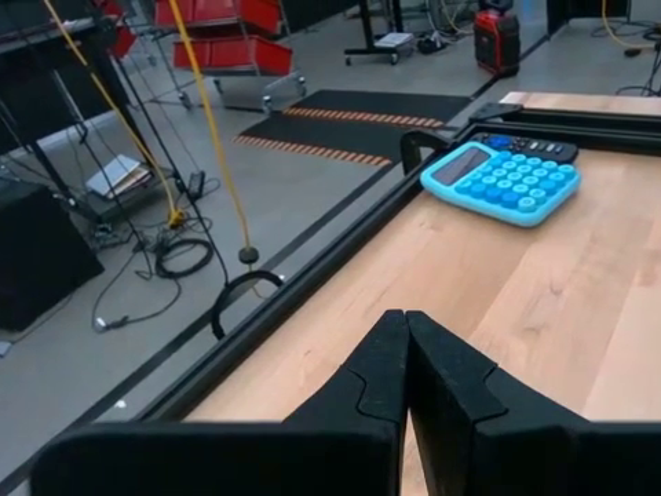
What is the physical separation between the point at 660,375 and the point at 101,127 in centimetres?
412.7

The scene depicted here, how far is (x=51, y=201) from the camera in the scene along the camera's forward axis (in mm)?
2099

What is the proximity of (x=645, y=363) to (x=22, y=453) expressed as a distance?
1807mm

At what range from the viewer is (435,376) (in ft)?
0.249

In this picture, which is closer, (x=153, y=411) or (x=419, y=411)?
(x=419, y=411)

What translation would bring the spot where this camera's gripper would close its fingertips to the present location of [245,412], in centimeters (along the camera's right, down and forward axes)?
(-8.5, 10.7, 24.2)

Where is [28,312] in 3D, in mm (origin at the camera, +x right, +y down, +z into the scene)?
(-1342, 287, 2107)

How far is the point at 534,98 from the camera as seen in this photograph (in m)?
0.691

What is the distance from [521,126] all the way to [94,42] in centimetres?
237.2

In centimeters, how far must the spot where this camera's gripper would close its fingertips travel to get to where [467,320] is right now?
27.8

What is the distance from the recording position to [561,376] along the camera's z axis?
0.302m

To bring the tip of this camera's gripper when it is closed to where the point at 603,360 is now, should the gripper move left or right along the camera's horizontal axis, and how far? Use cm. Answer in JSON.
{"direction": "right", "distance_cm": 17.7}

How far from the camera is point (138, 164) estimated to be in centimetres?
276.6

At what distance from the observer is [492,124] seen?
0.613 metres

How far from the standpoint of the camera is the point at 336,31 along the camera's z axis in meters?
5.473

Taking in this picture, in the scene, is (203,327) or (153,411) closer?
(153,411)

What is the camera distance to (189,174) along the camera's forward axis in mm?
3052

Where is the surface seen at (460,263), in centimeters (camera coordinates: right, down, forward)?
(12.7, 1.5, 42.6)

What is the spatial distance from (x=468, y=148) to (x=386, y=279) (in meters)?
0.232

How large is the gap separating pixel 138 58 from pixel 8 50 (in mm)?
3174

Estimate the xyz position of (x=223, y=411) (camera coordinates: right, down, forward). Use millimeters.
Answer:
(-83, 128, 356)

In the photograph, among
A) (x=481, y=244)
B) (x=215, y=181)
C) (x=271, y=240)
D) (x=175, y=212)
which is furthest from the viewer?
(x=215, y=181)

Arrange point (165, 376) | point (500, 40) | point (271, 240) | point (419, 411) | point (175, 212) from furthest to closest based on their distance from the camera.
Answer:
point (500, 40), point (175, 212), point (271, 240), point (165, 376), point (419, 411)

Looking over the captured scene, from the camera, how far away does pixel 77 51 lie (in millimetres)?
2220

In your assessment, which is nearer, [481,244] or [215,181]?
[481,244]

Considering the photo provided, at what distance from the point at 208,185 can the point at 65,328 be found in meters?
1.198

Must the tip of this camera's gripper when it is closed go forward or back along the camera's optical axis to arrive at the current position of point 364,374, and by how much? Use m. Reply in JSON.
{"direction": "back", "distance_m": 0.038}
